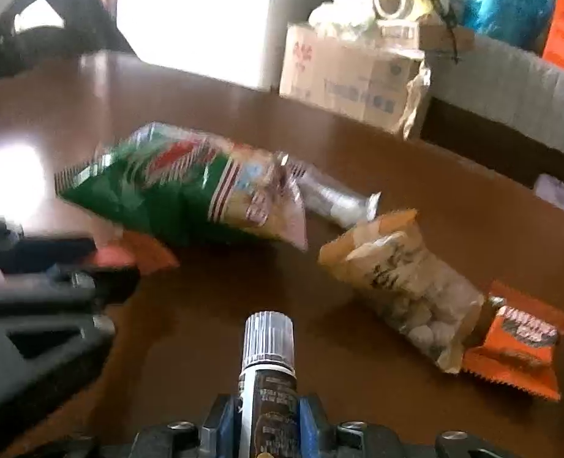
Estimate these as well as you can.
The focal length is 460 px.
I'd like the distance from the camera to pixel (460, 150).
1.723 m.
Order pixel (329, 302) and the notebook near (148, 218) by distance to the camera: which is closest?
Not in frame.
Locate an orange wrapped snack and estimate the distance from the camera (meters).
(520, 345), 0.206 m
